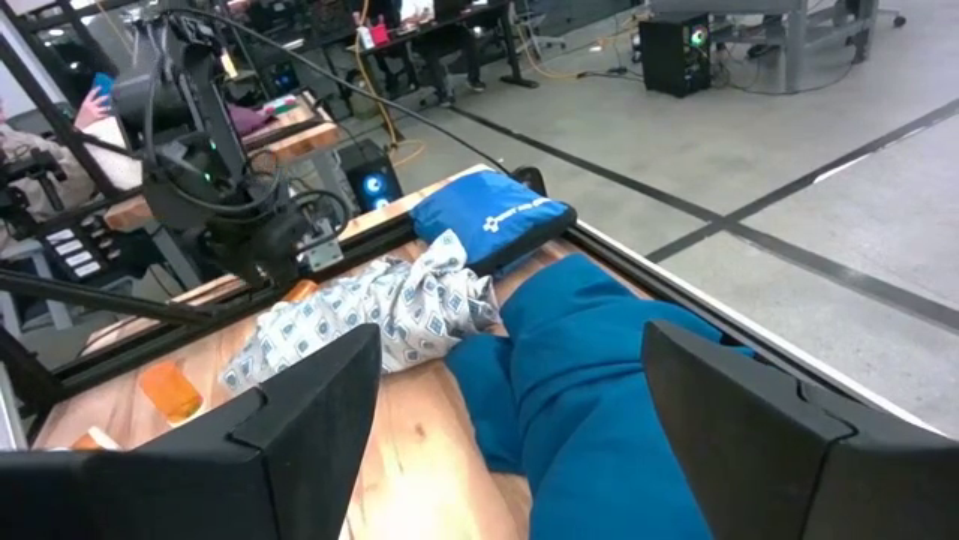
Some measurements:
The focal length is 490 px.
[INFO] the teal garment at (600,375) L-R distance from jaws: 76 mm right
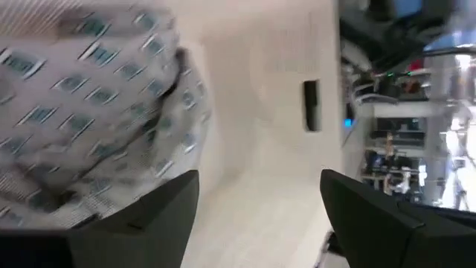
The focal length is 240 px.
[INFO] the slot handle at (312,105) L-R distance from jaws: 98 mm right
